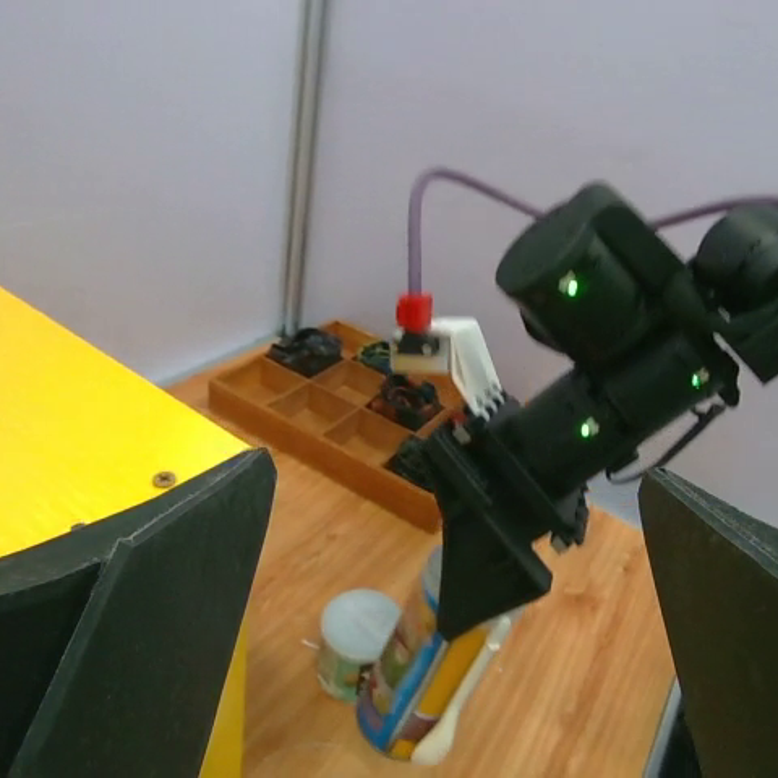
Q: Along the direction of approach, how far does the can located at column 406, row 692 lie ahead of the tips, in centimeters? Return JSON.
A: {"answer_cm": 3.3}
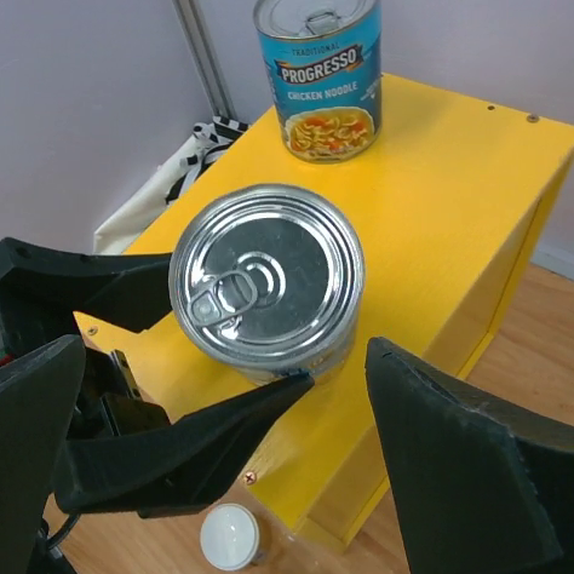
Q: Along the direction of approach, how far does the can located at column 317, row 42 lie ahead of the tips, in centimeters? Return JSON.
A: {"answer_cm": 22.9}
